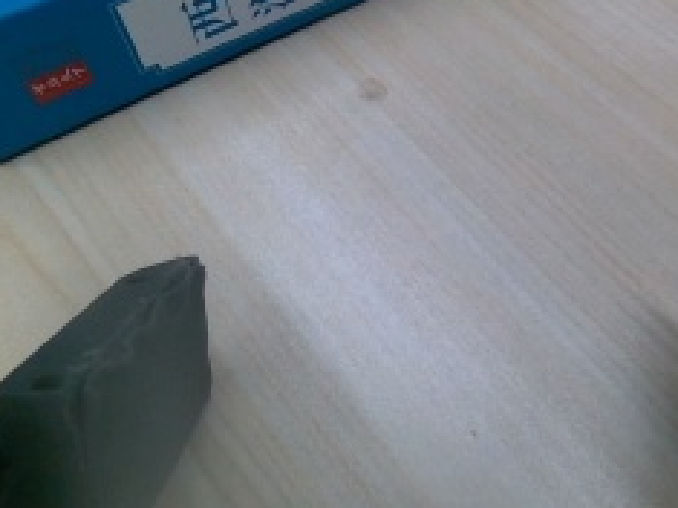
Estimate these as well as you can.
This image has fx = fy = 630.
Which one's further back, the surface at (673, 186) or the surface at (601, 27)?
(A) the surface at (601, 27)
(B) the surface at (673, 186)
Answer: A
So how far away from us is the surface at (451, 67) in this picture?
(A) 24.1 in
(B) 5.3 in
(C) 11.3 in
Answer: B
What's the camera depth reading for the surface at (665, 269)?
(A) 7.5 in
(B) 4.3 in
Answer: B
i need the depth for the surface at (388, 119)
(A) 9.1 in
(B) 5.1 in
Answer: B
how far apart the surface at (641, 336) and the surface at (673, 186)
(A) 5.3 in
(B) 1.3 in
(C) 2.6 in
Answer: B
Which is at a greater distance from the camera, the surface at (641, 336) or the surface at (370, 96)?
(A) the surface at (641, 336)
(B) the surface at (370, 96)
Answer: B
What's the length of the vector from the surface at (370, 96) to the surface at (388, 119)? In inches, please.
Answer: 0.3 in.
